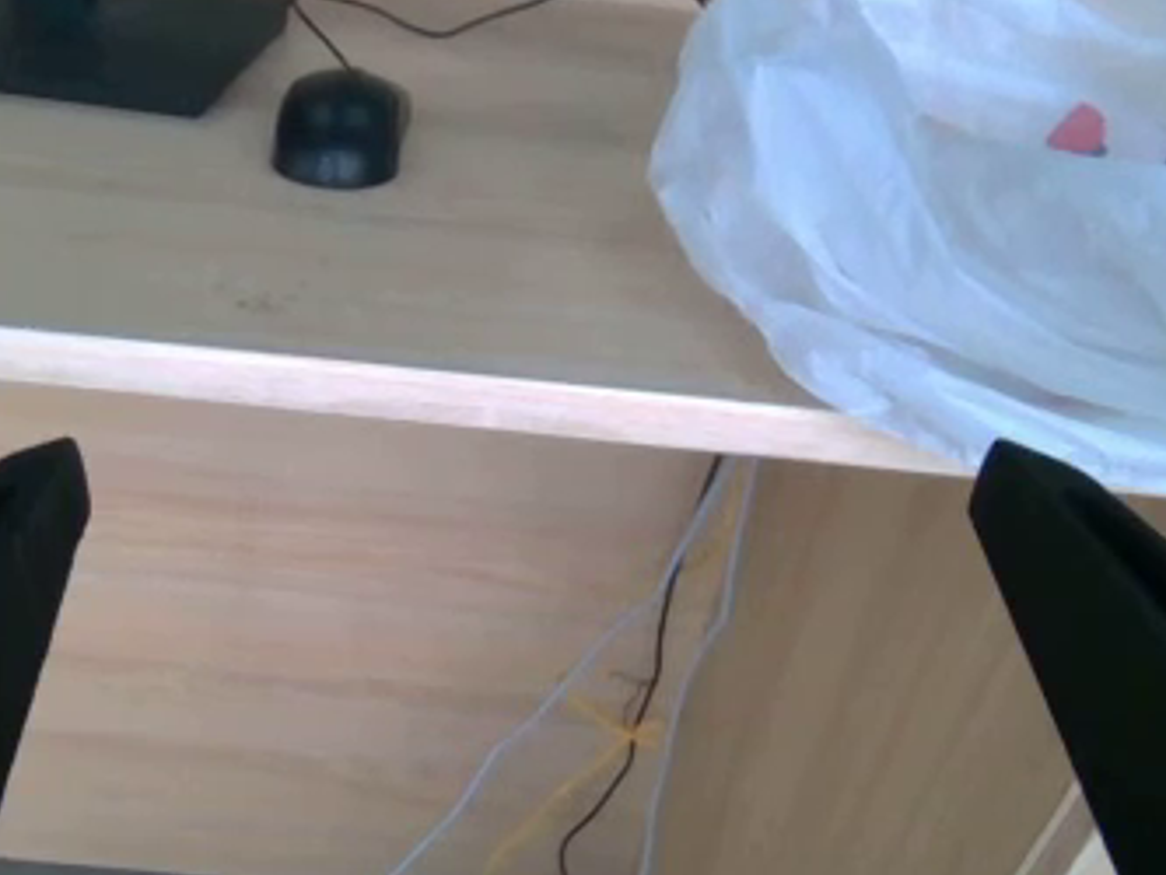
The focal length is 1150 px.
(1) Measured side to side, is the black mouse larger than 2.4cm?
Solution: yes
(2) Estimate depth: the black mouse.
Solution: 42.1cm
